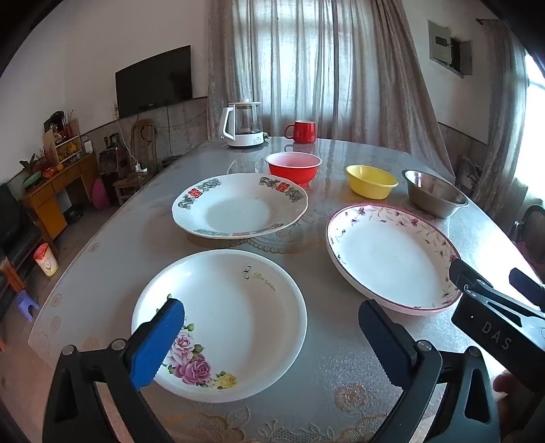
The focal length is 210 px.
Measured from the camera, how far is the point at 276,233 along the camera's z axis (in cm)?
28.8

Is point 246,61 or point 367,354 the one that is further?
point 246,61

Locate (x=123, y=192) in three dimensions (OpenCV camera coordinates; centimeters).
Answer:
(-158.2, -48.3, 181.3)

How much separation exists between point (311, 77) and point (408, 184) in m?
1.649

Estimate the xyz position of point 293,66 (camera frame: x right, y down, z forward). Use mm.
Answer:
(195, -1462, 1345)

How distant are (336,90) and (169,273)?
193.5 cm

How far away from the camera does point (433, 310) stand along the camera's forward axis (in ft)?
0.464

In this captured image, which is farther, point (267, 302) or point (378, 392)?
point (267, 302)

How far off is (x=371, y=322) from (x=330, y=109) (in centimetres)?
196.4

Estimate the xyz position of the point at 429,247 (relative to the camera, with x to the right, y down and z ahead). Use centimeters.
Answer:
(23.7, 1.6, 24.6)

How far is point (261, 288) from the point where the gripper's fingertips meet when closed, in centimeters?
7.0

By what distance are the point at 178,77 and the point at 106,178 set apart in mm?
1453

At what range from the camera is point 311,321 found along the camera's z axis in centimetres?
18.0

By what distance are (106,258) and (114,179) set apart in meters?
2.399

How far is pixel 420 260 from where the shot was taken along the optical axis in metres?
0.230

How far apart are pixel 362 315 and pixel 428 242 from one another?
0.816 ft

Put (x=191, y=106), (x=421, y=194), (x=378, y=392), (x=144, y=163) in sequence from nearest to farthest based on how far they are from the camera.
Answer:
(x=378, y=392), (x=421, y=194), (x=191, y=106), (x=144, y=163)

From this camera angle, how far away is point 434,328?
0.509ft

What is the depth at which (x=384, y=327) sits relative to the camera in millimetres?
75

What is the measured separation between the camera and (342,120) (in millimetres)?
1605

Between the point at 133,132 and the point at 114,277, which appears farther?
the point at 133,132

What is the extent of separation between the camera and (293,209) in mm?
284

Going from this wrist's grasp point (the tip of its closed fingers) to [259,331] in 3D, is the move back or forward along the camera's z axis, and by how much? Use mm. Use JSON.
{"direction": "forward", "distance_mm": 34}

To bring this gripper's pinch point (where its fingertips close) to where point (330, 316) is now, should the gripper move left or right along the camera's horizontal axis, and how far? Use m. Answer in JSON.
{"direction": "right", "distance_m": 0.057}

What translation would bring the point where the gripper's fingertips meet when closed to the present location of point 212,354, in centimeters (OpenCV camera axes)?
(-4.7, 6.0, 1.5)

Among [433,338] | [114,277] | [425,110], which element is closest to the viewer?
[433,338]

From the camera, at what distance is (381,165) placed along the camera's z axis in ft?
1.899
